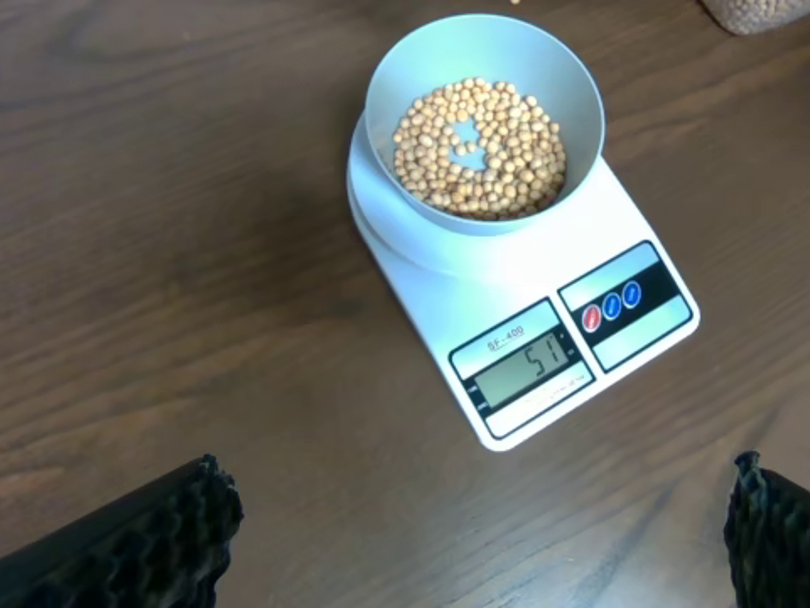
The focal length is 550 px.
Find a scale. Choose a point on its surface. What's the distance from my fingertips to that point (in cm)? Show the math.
Where the fingertips would meet: at (481, 499), depth ≈ 9.5 cm
Scale: at (523, 289), depth ≈ 31.2 cm
Ahead = object depth − fingertip depth = 31.2 − 9.5 = 21.7 cm
Right of the fingertips ≈ 2.2 cm
Down from the fingertips ≈ -4.2 cm
Total distance = √(ahead² + right² + down²) = √(21.7² + 2.2² + (-4.2)²) = 22.2 cm
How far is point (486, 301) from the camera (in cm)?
30.8
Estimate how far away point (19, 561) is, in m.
0.06
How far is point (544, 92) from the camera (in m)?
0.31
